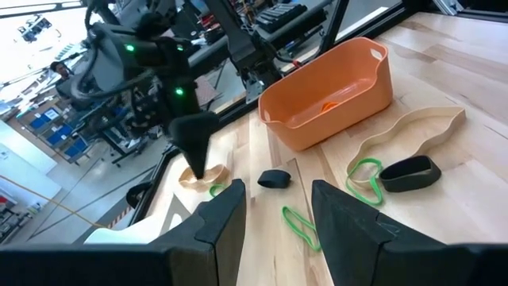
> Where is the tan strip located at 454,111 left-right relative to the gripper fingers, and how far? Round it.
Right: 0.22 meters.
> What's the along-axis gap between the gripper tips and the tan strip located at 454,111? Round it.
0.20 meters.
